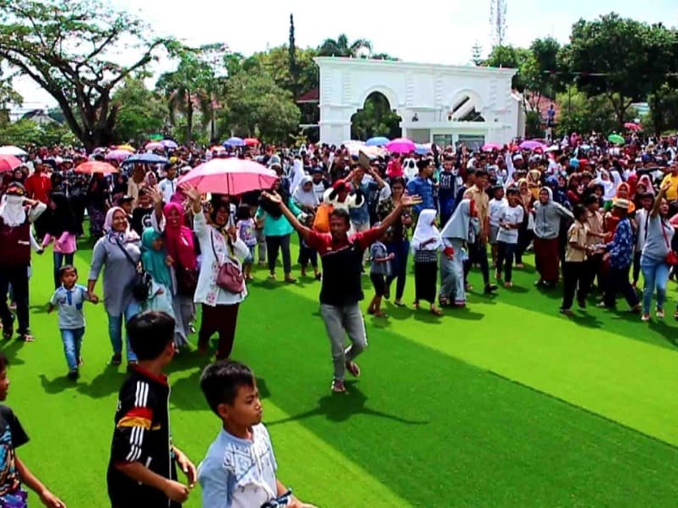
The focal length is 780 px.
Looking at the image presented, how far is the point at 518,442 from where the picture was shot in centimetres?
548

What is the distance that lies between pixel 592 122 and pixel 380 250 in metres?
38.8

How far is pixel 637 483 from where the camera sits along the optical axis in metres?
4.89

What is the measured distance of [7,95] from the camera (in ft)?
96.9

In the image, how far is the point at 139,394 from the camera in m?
2.93

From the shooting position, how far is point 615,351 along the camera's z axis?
7.81m

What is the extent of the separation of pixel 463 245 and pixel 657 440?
4.59 metres

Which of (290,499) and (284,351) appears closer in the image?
(290,499)

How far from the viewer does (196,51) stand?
1190 inches

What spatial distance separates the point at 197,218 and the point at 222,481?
4152mm

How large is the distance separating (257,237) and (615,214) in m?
5.18

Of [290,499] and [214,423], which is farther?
[214,423]

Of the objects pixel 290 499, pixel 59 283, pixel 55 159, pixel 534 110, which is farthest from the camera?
pixel 534 110

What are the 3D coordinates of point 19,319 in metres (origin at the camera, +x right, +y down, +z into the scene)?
(-3.26, 0.67, 7.95)

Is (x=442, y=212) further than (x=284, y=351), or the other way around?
(x=442, y=212)

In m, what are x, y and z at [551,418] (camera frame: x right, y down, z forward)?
(1.61, 1.25, 5.93)

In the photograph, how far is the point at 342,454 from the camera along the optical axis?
5.31 meters

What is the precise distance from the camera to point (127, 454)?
2815 mm

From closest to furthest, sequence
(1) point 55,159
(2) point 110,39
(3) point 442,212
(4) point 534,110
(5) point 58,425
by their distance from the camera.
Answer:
(5) point 58,425 → (3) point 442,212 → (1) point 55,159 → (2) point 110,39 → (4) point 534,110

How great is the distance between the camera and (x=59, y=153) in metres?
26.7

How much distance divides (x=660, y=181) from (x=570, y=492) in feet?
34.1

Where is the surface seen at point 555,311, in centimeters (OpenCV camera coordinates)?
(261, 70, 946)

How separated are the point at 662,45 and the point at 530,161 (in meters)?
27.0
